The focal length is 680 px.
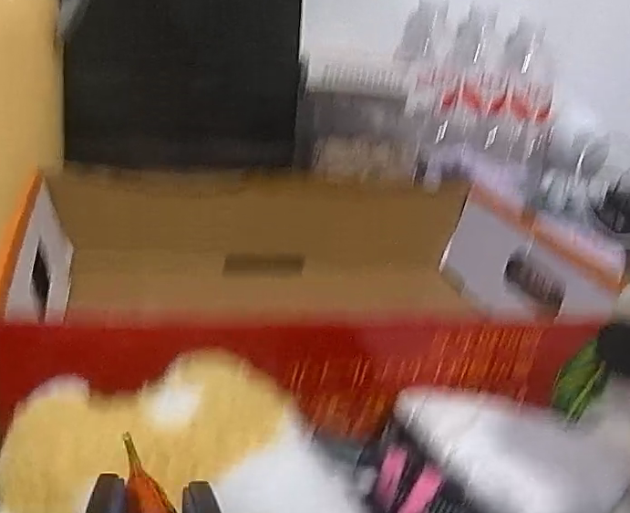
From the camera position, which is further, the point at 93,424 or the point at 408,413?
the point at 408,413

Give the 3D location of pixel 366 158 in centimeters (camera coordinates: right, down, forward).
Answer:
(5.0, -9.1, 63.5)

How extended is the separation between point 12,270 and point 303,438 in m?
0.153

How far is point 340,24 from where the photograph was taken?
0.712 metres

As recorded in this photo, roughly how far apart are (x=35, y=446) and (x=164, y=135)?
0.445 m

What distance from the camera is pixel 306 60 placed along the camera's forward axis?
0.572 metres

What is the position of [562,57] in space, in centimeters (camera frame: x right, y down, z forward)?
(31.3, -24.5, 78.0)

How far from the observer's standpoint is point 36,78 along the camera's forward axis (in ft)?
1.443

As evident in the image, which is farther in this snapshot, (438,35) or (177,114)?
(438,35)

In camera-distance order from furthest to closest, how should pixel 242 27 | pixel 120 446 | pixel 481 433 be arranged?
pixel 242 27, pixel 481 433, pixel 120 446

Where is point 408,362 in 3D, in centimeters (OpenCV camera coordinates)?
(4.0, 4.4, 28.5)

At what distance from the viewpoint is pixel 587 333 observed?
31.1 centimetres

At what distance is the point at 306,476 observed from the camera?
0.198 m

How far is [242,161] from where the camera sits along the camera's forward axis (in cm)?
62.1

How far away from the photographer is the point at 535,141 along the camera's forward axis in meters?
0.760

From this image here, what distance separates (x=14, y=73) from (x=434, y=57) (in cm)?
45.9

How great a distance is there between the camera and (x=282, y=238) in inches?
19.49

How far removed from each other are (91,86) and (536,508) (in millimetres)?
520

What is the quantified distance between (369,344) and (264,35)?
0.393m

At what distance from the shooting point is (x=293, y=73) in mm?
601

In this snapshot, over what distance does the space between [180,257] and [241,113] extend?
187mm

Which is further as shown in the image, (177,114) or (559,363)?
(177,114)

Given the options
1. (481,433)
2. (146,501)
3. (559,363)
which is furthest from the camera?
(559,363)
